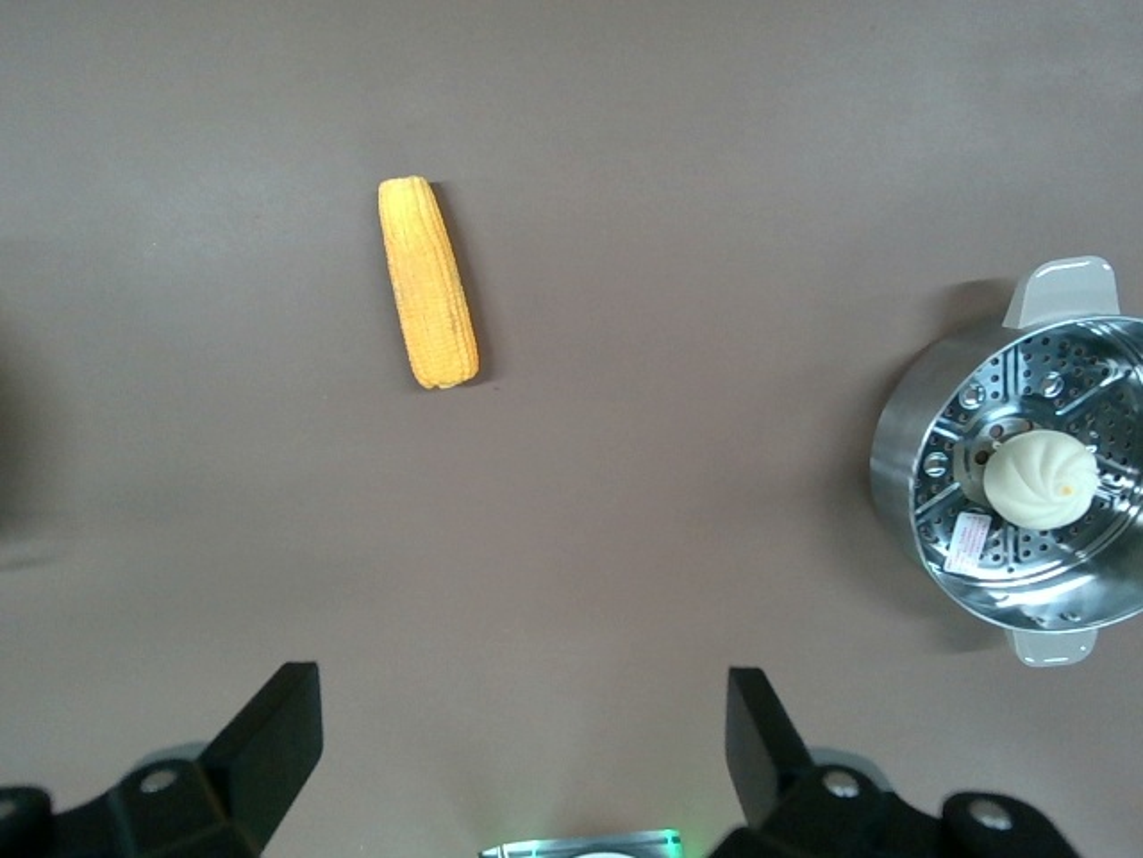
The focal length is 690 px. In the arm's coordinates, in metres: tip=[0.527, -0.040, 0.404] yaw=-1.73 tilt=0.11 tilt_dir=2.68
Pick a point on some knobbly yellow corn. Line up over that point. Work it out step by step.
Knobbly yellow corn: pixel (422, 263)
Going straight down, the gripper lands at: (573, 395)
Error right in the image ≈ -0.107 m
Error up in the image ≈ 0.104 m
Image right, in the arm's axes = (cos(yaw), sin(yaw)) = (cos(-1.73), sin(-1.73)) = (-0.159, -0.987)
Image up, in the arm's axes = (-sin(yaw), cos(yaw)) = (0.987, -0.159)
Move = error right * image right + error up * image up = -0.107 * (-0.159, -0.987) + 0.104 * (0.987, -0.159) = (0.120, 0.089) m
Goal = tip + move = (0.527, -0.040) + (0.120, 0.089) = (0.647, 0.049) m
Distance to move = sqrt(0.120^2 + 0.089^2) = 0.149 m
Already lined up (within 0.02 m)? 0.149 >= 0.02, so no
